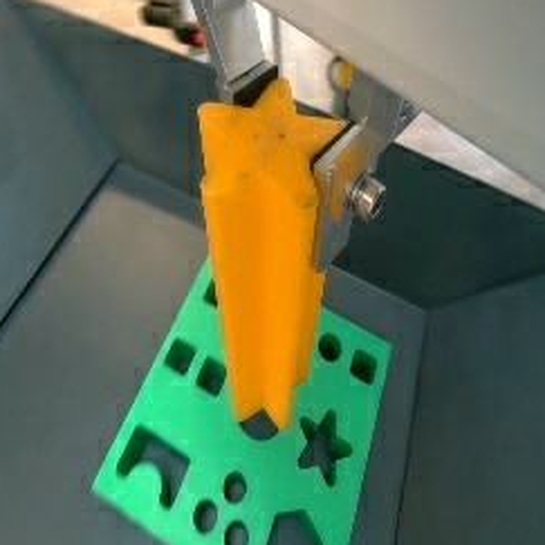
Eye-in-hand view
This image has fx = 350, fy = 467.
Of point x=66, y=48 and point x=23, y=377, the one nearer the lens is point x=23, y=377.
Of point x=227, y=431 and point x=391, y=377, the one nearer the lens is point x=227, y=431.
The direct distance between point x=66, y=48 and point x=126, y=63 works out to 10.0 cm.
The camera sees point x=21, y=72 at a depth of 47.3 cm.
